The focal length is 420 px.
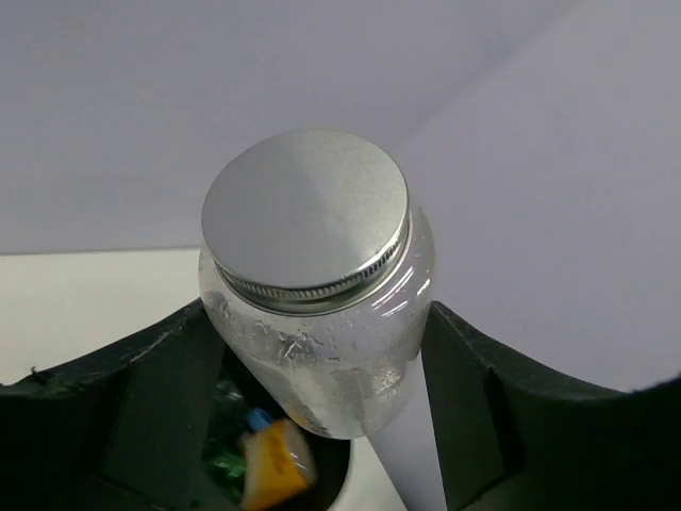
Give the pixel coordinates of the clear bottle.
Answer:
(320, 341)

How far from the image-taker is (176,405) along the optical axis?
0.340ft

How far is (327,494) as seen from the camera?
0.377 metres

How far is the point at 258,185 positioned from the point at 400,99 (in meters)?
0.635

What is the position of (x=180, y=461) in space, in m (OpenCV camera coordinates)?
(-0.041, 0.052, 0.107)

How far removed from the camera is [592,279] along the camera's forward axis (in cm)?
71.3

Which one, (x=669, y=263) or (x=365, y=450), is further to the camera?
(x=365, y=450)

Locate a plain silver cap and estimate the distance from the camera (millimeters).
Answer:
(305, 218), 96 millimeters

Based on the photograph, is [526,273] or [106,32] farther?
[526,273]

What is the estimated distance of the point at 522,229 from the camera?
0.758 meters

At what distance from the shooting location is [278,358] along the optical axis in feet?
0.342

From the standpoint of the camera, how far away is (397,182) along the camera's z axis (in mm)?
99

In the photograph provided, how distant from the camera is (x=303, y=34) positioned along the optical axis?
0.446 meters

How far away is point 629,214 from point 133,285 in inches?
31.40

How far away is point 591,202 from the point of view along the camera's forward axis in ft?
2.325

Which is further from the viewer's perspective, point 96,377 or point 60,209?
point 60,209

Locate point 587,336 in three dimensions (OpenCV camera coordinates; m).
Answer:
(0.429, 0.134, 0.719)

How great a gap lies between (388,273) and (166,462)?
0.069 meters

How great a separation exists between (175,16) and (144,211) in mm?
290
